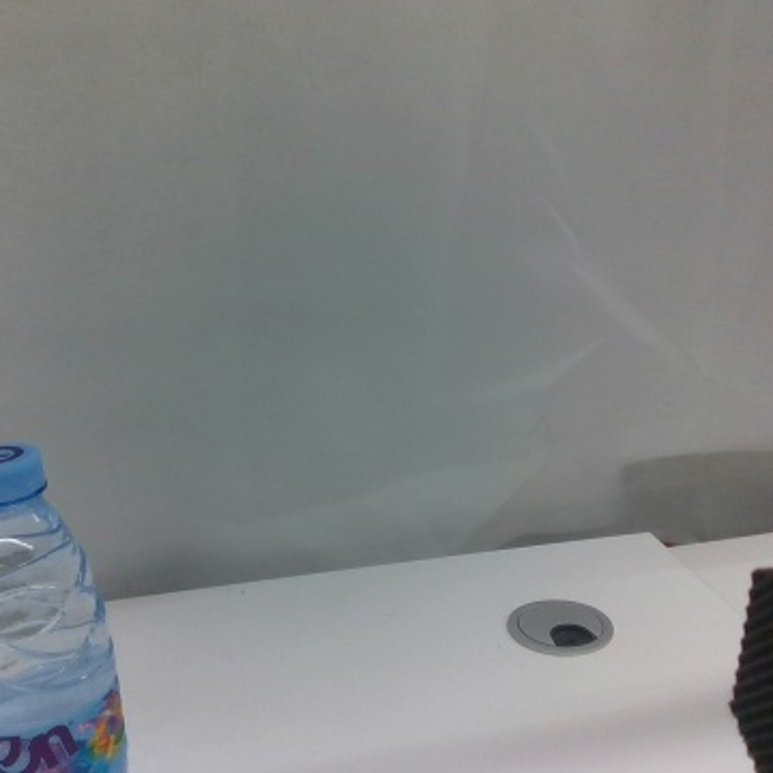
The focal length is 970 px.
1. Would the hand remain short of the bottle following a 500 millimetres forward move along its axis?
no
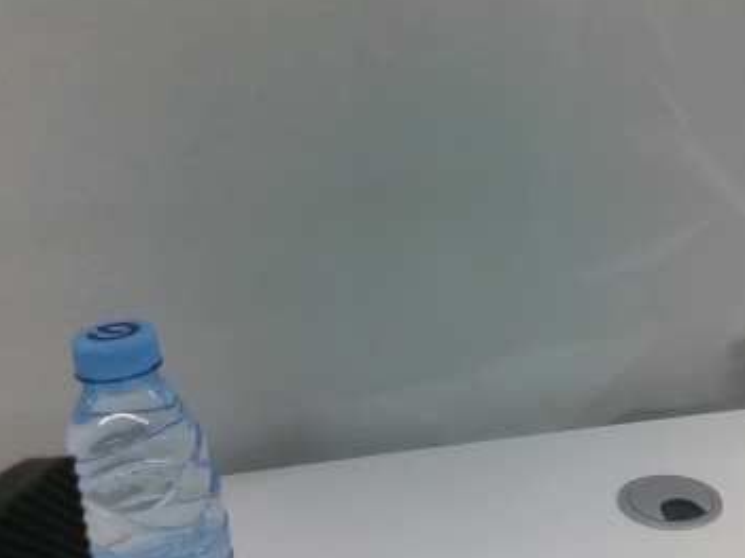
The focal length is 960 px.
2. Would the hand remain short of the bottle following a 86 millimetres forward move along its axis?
yes
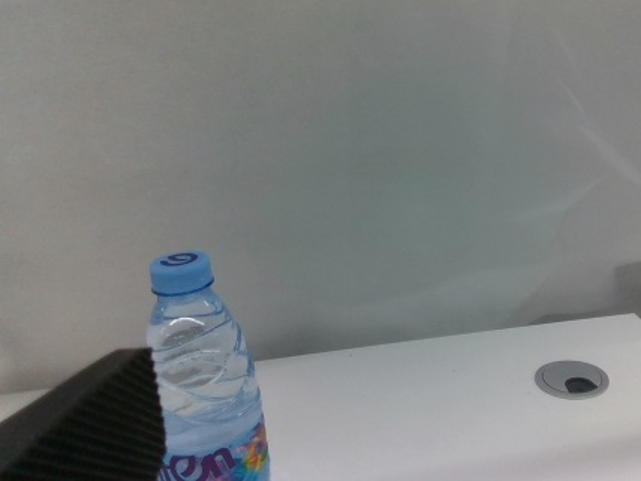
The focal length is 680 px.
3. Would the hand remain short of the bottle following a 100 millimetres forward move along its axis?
yes
